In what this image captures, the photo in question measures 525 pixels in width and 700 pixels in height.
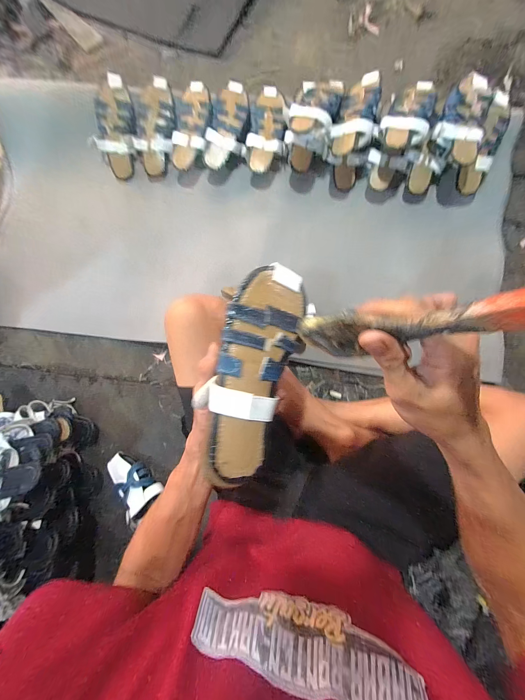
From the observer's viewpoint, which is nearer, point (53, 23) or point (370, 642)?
point (370, 642)

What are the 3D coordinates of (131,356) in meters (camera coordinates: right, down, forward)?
(-0.364, 0.018, 0.685)

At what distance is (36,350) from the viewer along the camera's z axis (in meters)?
0.697

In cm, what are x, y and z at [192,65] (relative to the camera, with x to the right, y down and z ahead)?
(-21.0, -84.8, 73.9)

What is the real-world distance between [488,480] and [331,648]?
0.199m

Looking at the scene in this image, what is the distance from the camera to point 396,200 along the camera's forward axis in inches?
26.06

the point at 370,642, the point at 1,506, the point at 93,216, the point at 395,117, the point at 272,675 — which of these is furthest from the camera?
the point at 93,216

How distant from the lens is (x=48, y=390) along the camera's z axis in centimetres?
68.4

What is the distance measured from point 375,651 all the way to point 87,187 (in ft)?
3.530

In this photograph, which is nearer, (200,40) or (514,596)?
(514,596)

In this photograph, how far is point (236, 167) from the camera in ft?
2.232

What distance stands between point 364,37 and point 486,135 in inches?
19.58

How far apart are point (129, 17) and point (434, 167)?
3.543 ft

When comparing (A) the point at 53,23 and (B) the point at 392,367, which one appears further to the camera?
(A) the point at 53,23

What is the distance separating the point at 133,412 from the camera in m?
0.654

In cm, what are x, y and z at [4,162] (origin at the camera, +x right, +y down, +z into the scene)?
(-78.5, -57.1, 75.3)

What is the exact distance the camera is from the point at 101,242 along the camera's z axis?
0.714 m

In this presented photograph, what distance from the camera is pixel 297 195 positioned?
2.201 ft

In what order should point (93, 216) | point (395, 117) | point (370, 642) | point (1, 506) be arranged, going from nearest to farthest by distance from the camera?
point (370, 642), point (1, 506), point (395, 117), point (93, 216)

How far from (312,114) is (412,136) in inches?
9.65

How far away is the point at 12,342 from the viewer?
0.693 m

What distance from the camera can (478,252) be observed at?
613 mm

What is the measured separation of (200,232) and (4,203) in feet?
2.020
